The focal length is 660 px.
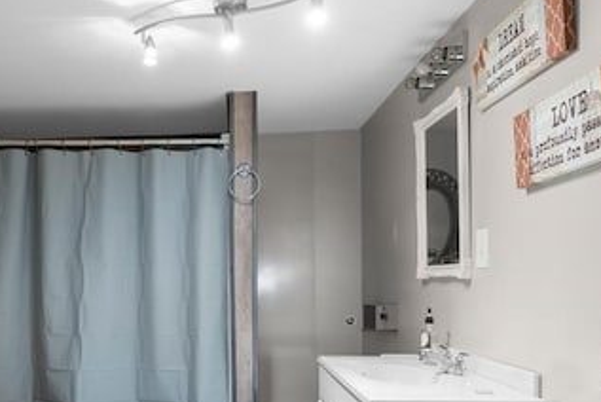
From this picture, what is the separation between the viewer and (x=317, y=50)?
2798 mm

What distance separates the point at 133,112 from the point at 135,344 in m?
1.29

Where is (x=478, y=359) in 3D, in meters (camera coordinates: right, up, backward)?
(0.58, -0.53, -2.26)

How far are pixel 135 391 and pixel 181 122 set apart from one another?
1.61 m

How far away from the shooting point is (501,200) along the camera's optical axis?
2.16 m

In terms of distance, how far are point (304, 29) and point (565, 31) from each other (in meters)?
1.03

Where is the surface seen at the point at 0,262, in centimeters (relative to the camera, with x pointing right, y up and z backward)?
(-155, -31, -324)

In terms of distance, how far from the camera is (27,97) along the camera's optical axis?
331cm

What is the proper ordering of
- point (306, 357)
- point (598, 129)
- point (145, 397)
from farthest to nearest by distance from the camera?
point (306, 357), point (145, 397), point (598, 129)

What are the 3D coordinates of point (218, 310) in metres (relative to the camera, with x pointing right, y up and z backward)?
(-0.42, -0.56, -3.33)

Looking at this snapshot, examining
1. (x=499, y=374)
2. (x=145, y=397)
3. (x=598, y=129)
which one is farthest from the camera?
(x=145, y=397)

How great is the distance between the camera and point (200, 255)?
3332 millimetres

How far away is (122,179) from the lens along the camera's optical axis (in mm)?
3375

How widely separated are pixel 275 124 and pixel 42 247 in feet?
5.27

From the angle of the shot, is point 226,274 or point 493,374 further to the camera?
point 226,274

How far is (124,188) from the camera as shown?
337 cm

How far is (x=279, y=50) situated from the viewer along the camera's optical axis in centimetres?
278

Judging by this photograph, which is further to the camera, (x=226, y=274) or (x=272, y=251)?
(x=272, y=251)

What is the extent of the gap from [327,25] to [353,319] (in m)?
2.26

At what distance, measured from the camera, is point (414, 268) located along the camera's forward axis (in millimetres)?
3119

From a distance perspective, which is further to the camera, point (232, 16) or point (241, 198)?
point (241, 198)

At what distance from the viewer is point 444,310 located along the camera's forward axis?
8.71 ft

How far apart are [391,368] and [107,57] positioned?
172 centimetres
